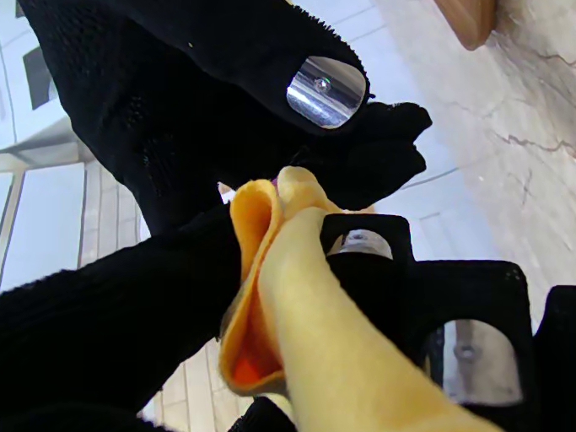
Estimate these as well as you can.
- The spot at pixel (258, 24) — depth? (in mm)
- 101mm
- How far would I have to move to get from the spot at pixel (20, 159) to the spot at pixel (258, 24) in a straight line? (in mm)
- 887mm
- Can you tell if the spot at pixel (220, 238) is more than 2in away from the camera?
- Yes
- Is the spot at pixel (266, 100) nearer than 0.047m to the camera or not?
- No
